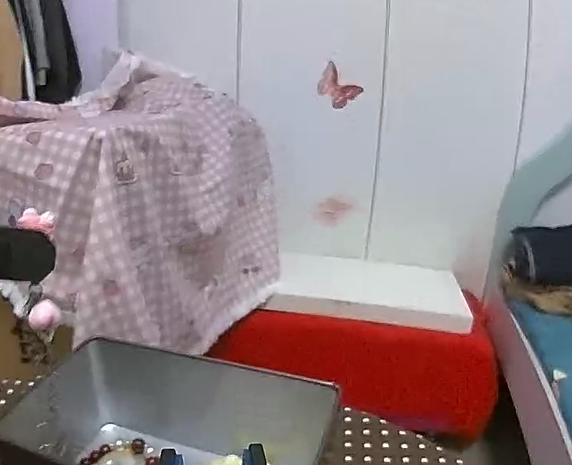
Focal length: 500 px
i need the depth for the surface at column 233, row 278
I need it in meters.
Its depth is about 1.179 meters.
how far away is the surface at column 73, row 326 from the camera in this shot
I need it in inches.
Roughly 29.7 inches from the viewpoint.
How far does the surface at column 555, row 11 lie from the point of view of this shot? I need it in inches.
The camera is 46.9 inches from the surface at column 555, row 11.
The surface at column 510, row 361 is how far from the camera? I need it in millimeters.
I'd say 1147 millimeters.
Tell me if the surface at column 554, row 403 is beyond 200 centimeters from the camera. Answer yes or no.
No
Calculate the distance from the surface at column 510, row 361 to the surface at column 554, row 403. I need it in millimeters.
approx 303 millimeters
